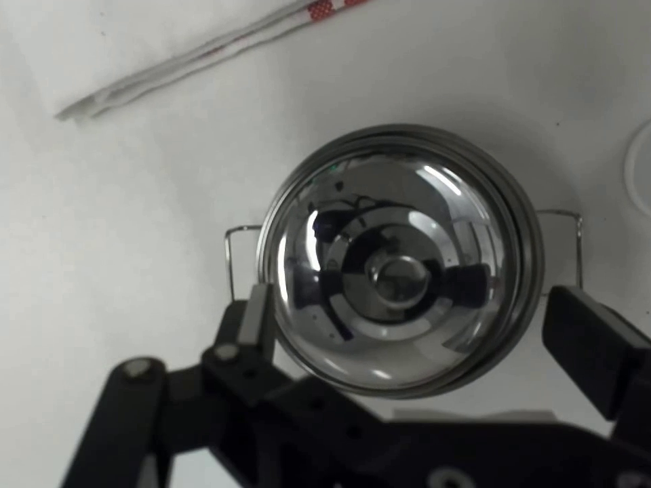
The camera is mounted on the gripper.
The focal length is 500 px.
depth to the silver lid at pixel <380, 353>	178 millimeters.
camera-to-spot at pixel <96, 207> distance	221 millimeters.
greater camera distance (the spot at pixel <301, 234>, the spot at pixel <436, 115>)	The spot at pixel <436, 115>.
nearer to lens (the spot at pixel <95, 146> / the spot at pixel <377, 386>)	The spot at pixel <377, 386>.
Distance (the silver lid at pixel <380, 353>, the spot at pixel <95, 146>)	151 millimeters.
